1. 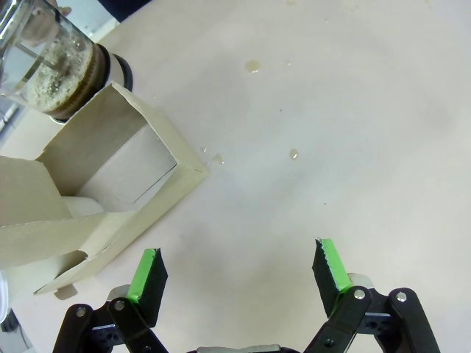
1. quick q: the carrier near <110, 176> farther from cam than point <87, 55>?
Yes
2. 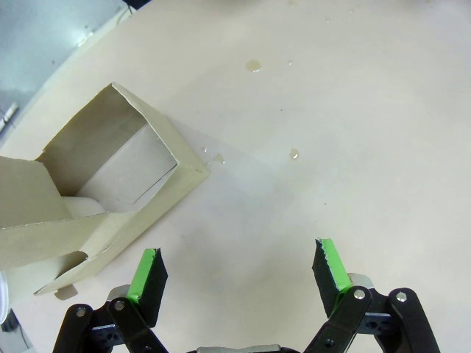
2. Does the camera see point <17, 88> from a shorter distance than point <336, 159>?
No
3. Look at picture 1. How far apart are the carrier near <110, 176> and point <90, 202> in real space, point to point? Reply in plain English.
Taking depth into account, the carrier near <110, 176> and point <90, 202> are 36 mm apart.
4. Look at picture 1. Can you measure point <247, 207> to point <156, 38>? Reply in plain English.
The vector from point <247, 207> to point <156, 38> has a length of 212 mm.
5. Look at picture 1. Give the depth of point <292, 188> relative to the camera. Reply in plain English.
The depth at point <292, 188> is 235 mm.
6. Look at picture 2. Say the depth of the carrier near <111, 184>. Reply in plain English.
The estimated depth of the carrier near <111, 184> from the camera is 260 mm.
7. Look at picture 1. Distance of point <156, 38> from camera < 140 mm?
No
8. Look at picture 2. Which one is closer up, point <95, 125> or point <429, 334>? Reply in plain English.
Looking at point <95, 125> and point <429, 334>, the camera sits closer to point <429, 334>.
